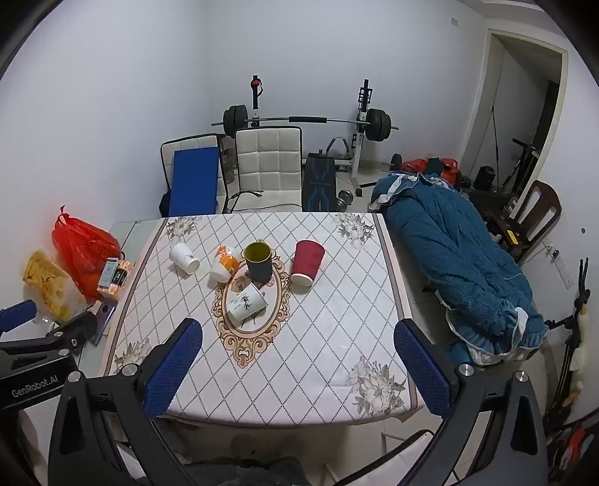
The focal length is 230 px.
What is the longest dimension of the red cup at pixel column 309, row 252? A rough figure will do. Answer: 129 mm.
Determine the physical width of the red cup at pixel column 309, row 252. A rough figure will do. Answer: 73 mm.
The length of the orange-patterned cup at pixel column 227, row 258 is what? A rough figure will do. Answer: 103 mm.
Give me the direct distance from the white cup at pixel column 182, row 255 to the orange-patterned cup at pixel column 227, row 258. A rough figure will do. Answer: 158 mm.
how far away is the white cup at pixel column 182, row 255 from the camera in this shot
A rough figure will do. Answer: 644 mm.
